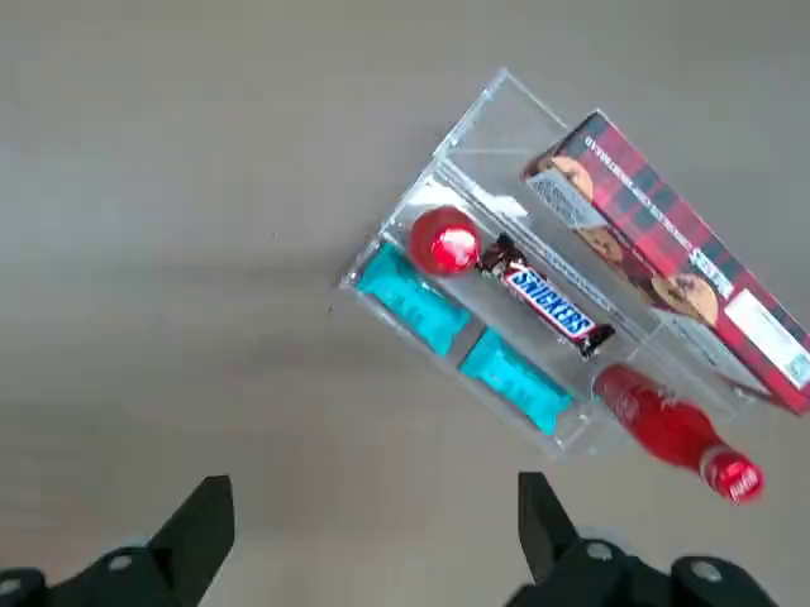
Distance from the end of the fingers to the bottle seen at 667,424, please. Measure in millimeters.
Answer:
about 280 mm
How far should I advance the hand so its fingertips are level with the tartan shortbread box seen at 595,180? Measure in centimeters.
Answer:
about 14.8 cm
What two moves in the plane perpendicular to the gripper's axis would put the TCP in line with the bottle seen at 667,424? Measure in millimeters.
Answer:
right by 197 mm / down by 54 mm
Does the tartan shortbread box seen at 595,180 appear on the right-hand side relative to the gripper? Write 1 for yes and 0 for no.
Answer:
1
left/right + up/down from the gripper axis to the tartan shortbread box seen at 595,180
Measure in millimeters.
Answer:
right by 120 mm / up by 113 mm
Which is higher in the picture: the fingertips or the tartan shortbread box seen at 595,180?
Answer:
the tartan shortbread box seen at 595,180
